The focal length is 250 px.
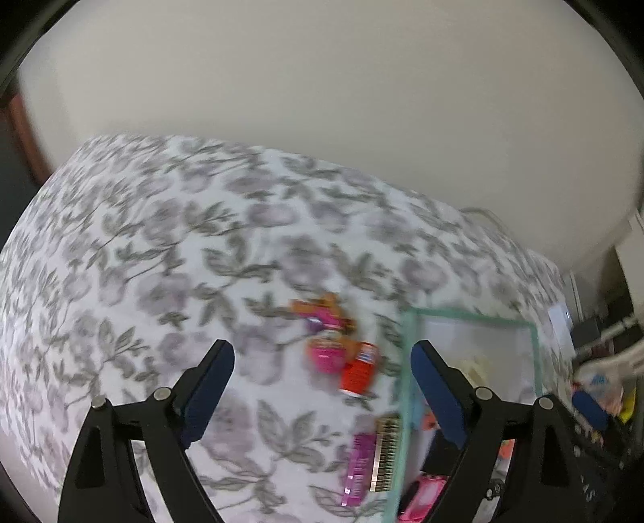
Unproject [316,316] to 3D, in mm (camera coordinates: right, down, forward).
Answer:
(-4, 38, 228)

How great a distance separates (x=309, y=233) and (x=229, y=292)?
119 millimetres

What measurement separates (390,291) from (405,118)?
266 mm

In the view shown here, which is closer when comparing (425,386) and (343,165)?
(425,386)

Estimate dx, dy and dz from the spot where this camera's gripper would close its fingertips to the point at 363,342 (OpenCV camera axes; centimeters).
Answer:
(4.2, 3.0, 10.1)

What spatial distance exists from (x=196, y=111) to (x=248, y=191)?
0.807ft

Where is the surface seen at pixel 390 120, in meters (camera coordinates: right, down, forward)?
(0.108, -0.241, 0.317)

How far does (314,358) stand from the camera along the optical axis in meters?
0.21

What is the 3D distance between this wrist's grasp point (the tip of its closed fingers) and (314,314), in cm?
9.9

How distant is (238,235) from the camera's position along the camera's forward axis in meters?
0.28

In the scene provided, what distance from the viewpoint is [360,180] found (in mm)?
365

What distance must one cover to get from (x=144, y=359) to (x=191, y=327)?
0.219 feet

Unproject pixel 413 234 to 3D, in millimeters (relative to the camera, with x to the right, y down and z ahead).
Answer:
(131, -59, 328)

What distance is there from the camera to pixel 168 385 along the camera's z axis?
0.634 feet

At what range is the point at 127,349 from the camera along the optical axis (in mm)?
197

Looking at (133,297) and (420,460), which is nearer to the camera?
(420,460)

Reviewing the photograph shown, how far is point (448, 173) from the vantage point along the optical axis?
359 millimetres

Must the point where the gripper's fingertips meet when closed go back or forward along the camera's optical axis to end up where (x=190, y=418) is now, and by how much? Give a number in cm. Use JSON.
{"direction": "back", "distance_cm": 6.8}

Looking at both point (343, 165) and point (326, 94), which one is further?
point (343, 165)

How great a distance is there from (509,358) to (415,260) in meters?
0.20

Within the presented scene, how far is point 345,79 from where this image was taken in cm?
27.8

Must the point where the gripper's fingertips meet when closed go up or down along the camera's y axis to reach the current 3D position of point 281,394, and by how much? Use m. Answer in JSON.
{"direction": "down", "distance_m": 0.076}

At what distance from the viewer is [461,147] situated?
31.3 centimetres

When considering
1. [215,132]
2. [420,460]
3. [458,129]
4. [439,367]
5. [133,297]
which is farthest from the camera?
[215,132]

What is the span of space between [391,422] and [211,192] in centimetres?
36.1

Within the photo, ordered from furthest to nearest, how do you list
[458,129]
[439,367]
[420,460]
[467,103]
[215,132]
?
[215,132] > [458,129] > [467,103] > [420,460] > [439,367]

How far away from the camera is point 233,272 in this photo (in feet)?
0.86
